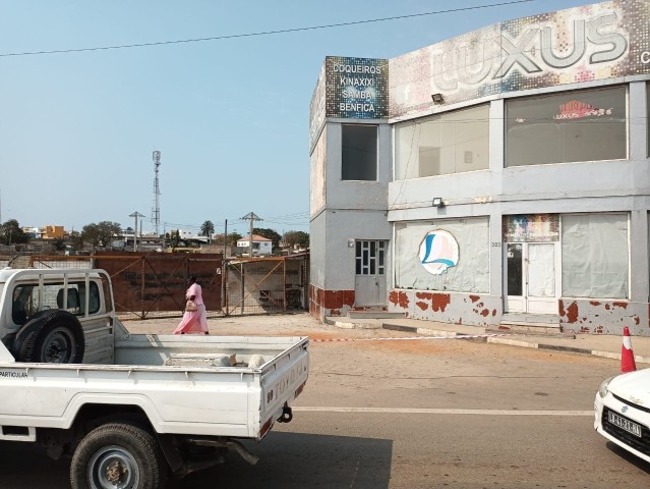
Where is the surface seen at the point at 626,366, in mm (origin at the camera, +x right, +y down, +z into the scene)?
(4739, 1913, 8281)

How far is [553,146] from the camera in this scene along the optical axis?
46.0 feet

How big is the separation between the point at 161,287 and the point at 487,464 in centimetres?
1464

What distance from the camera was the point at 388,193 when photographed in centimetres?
1705

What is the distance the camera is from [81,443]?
3883 mm

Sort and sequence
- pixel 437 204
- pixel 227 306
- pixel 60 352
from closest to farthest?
1. pixel 60 352
2. pixel 437 204
3. pixel 227 306

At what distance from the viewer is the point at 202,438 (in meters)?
3.80

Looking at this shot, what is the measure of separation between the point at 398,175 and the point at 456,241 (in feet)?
9.72

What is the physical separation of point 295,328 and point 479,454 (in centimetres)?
1079

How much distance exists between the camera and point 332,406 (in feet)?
23.0

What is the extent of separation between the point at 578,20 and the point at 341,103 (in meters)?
6.95

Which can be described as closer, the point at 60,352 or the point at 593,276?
the point at 60,352

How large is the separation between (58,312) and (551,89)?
13.3 meters

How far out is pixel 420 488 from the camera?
14.4 feet

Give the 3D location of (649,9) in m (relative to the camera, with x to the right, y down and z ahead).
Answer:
(7.90, -5.71, 12.81)

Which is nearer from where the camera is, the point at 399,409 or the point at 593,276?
the point at 399,409

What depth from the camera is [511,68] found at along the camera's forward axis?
567 inches

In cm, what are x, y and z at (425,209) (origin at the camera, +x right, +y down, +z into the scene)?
(307, -107, 1606)

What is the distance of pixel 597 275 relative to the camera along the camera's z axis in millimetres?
13500

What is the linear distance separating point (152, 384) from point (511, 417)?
4630 millimetres

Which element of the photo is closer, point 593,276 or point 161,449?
point 161,449

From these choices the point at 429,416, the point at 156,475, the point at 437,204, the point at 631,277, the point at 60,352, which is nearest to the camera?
the point at 156,475

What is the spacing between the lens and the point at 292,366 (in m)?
4.55
